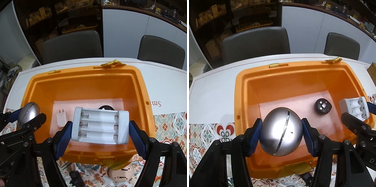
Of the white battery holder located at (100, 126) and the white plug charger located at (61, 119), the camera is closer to the white battery holder.
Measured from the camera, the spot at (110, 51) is 793 millimetres away.
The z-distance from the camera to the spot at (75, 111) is 116 millimetres.
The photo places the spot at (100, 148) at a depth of 219 millimetres.
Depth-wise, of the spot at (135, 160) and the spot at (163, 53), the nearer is the spot at (135, 160).
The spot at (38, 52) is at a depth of 914 millimetres.
